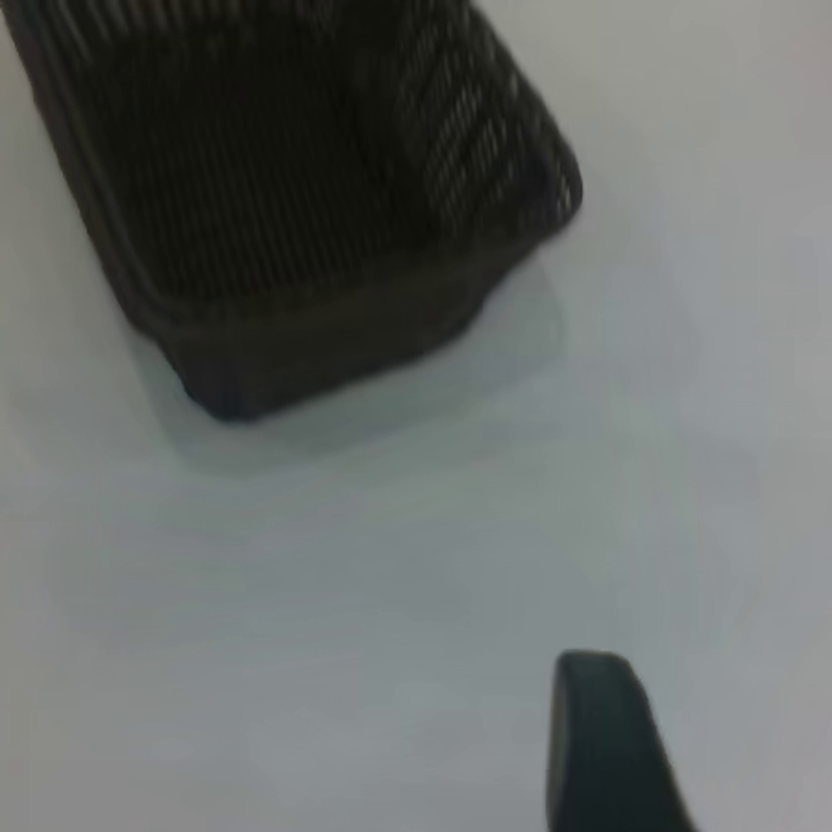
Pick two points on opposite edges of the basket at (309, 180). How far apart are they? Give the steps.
True size ≈ 19.7 cm
Edges: (88, 224), (512, 65)
Apparent size = √((512 - 88)² + (224 - 65)²) = 453 px
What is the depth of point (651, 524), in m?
0.491
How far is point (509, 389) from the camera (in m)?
0.528
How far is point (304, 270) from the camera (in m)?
0.550
